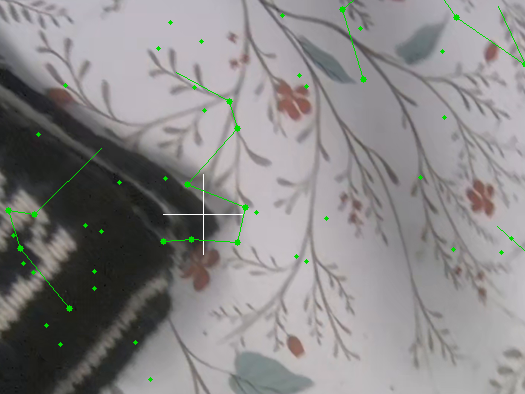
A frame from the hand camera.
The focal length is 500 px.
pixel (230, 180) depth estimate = 20.4 centimeters
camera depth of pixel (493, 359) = 20.9 centimeters
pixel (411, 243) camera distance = 21.5 centimeters
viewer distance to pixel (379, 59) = 23.5 centimeters
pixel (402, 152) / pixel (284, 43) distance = 6.6 centimeters
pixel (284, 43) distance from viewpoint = 22.7 centimeters
